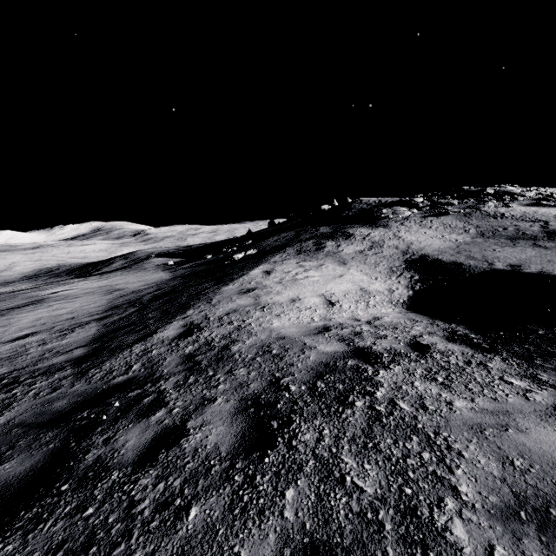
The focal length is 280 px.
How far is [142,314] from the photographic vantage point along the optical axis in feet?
30.2

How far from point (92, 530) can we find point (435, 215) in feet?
87.4

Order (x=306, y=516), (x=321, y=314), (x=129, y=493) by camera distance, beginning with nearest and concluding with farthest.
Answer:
1. (x=306, y=516)
2. (x=129, y=493)
3. (x=321, y=314)

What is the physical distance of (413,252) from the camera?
15.0 metres

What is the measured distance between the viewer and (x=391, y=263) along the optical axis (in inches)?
526

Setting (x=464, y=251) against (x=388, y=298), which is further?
(x=464, y=251)

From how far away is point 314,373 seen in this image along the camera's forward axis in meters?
3.89

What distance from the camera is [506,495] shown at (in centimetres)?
186

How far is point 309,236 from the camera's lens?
23.1 meters

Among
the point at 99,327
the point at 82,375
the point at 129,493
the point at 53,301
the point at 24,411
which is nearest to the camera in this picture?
the point at 129,493

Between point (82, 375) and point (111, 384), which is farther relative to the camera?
point (82, 375)

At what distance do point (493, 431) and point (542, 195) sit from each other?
104 feet

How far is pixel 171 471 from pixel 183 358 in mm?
2877

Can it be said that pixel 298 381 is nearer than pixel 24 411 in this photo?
Yes

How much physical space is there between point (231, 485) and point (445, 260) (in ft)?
44.8

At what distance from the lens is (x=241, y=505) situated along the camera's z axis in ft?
6.81

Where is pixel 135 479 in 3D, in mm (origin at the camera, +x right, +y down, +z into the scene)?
(-1271, 1800, 2488)

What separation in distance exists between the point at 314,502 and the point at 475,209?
87.5 feet

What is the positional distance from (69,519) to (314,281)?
9265 millimetres

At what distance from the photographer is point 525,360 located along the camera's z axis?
4.13m

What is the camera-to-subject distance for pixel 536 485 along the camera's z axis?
1897 millimetres

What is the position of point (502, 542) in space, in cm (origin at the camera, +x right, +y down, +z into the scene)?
(129, 152, 160)

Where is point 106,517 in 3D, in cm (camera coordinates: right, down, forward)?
(-133, 185, 215)
